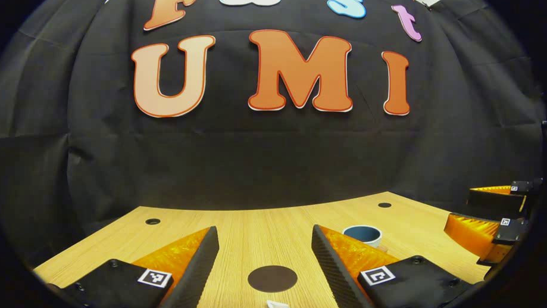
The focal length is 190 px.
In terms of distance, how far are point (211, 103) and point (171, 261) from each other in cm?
50.4

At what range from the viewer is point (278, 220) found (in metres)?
0.546

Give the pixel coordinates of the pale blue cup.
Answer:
[362, 234]

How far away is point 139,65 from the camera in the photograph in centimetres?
42.7

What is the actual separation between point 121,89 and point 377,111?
901 mm

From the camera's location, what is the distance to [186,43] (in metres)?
0.443

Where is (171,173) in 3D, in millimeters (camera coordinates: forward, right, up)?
(535, -318, -73)

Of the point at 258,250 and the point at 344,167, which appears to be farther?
the point at 344,167

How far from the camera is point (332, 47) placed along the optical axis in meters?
0.533

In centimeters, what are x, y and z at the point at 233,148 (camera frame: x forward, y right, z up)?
(55.5, -11.8, 1.8)

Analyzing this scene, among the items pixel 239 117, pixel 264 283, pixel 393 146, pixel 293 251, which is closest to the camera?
pixel 264 283

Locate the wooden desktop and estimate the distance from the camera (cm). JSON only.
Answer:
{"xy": [238, 238], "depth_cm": 43.8}

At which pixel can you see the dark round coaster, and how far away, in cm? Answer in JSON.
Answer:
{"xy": [272, 279], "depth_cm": 27.7}

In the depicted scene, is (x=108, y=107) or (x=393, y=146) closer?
(x=108, y=107)

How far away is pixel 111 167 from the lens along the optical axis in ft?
1.581

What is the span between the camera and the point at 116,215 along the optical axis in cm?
51.4

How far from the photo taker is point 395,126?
25.42 inches

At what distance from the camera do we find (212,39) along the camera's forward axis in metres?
0.457

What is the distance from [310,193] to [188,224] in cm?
41.5

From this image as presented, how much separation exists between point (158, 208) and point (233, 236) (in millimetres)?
318
